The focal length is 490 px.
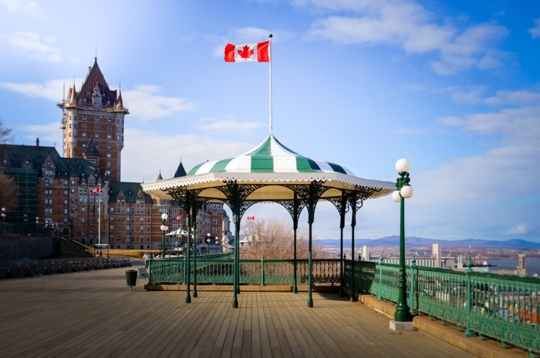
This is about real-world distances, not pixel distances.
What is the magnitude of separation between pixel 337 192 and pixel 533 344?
1413 cm

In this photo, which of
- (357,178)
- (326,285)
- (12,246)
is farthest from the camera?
(12,246)

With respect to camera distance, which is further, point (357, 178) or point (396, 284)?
point (357, 178)

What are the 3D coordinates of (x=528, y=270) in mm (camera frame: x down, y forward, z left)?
(1443, 7664, -4077)

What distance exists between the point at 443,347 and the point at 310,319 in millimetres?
4332

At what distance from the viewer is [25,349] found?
9422mm

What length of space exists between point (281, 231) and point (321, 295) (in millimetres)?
31773

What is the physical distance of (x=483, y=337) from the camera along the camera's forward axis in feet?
28.9

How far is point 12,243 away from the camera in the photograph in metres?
60.7

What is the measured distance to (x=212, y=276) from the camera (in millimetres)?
20547

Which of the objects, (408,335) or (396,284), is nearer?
(408,335)

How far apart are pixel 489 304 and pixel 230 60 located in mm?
13101

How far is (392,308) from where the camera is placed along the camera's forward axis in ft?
41.7

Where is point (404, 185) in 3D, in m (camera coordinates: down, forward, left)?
(0.15, 11.95, -3.31)

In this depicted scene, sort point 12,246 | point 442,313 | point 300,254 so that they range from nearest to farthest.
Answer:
point 442,313
point 300,254
point 12,246

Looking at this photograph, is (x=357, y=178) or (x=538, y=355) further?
(x=357, y=178)

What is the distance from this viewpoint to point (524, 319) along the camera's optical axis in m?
7.32

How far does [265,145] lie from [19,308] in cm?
995

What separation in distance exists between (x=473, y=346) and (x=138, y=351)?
239 inches

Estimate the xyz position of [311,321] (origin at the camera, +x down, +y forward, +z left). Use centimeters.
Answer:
(368, 1257, -107)

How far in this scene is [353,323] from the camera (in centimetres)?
1218

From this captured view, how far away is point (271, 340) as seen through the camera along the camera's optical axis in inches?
398

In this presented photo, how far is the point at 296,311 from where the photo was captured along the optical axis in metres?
14.5
